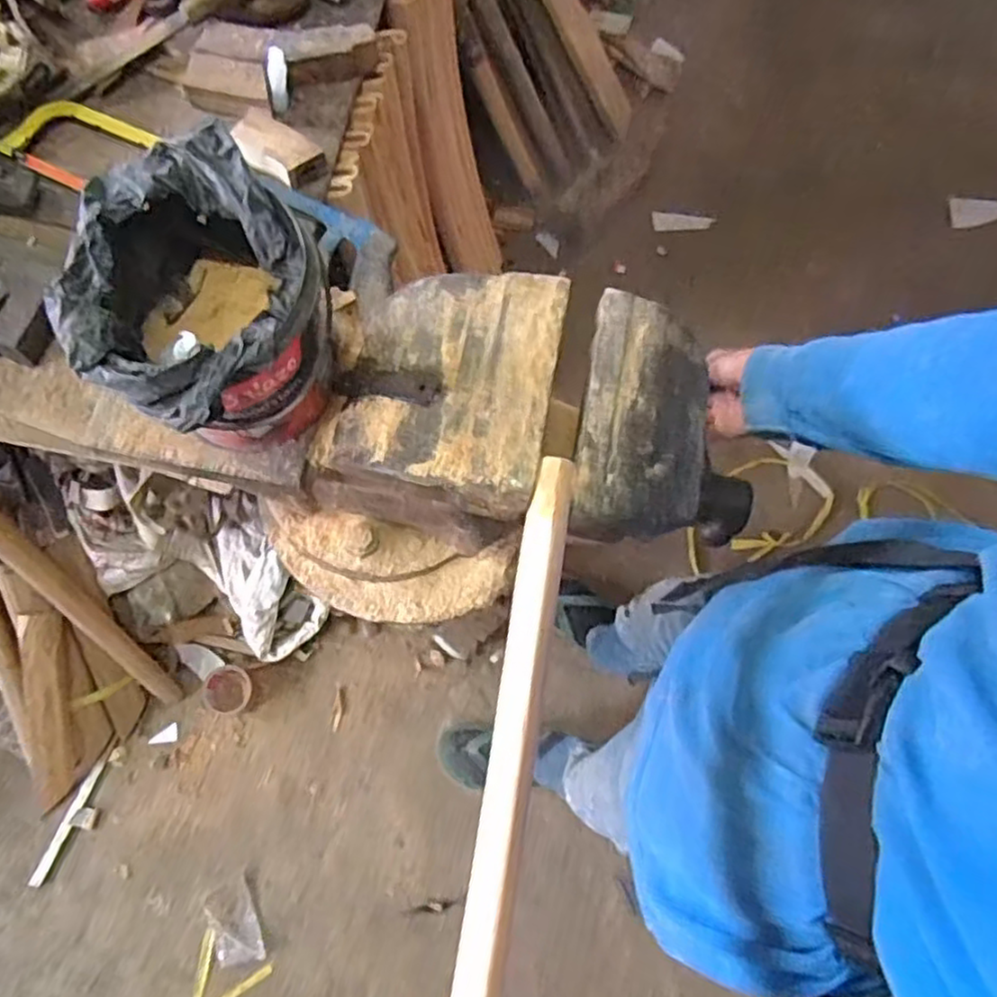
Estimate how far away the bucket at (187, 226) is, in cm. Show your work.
Edges: (218, 122), (218, 445)
Real size ≈ 18.8 cm
Apparent size = 445 − 122 = 323 px
Focal length ≈ 700 px
Distance from the camera = focal length × real size ÷ apparent size = 700 × 18.8 ÷ 323 = 40.7 cm
